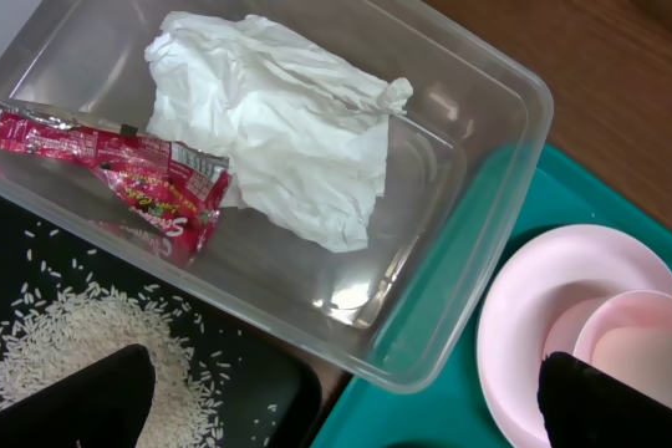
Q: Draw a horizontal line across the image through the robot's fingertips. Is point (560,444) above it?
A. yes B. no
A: B
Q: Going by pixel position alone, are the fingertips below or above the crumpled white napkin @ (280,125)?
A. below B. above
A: A
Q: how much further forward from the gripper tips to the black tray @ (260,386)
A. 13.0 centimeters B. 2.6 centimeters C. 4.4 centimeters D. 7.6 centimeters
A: A
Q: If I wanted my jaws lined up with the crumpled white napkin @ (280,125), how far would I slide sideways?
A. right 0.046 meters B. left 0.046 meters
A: B
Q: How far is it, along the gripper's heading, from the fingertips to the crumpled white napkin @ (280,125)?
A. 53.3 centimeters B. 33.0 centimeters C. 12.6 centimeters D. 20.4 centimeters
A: D
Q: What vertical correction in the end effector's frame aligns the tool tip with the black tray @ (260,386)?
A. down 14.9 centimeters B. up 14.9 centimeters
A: A
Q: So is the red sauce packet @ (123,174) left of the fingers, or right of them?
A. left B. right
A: A
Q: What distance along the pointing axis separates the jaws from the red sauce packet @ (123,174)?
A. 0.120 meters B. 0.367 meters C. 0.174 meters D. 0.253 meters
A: C
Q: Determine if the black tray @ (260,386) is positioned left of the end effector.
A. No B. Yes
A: B
